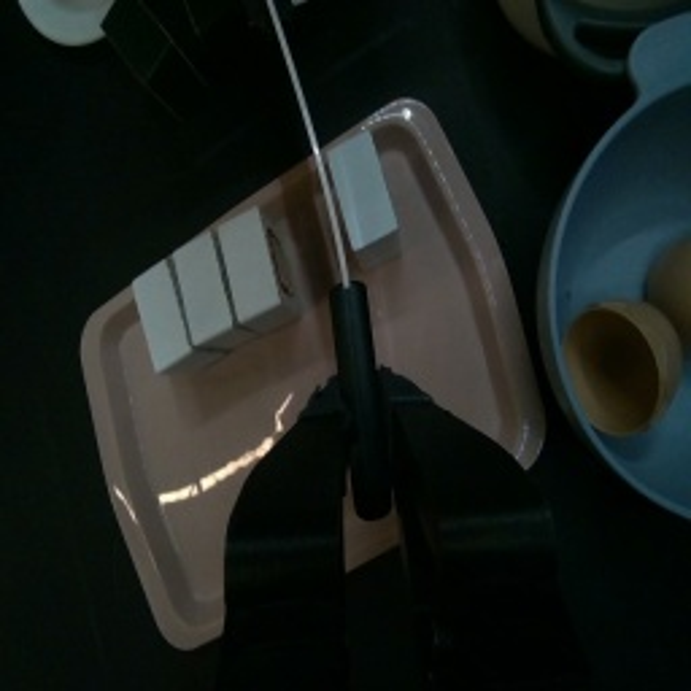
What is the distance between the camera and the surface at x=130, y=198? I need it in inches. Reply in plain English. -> Looking through the camera, the surface at x=130, y=198 is about 10.7 in away.
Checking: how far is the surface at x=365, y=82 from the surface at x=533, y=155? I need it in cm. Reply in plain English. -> The surface at x=365, y=82 and the surface at x=533, y=155 sit about 9.9 cm from each other.
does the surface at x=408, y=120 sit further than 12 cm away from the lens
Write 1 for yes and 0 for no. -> 1
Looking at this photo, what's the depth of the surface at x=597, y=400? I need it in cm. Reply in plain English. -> The camera sees the surface at x=597, y=400 at a depth of 19.2 cm.
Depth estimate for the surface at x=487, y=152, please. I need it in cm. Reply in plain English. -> From the viewpoint of this photo, the surface at x=487, y=152 is 23.2 cm away.
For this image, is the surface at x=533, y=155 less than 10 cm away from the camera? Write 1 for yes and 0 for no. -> 0
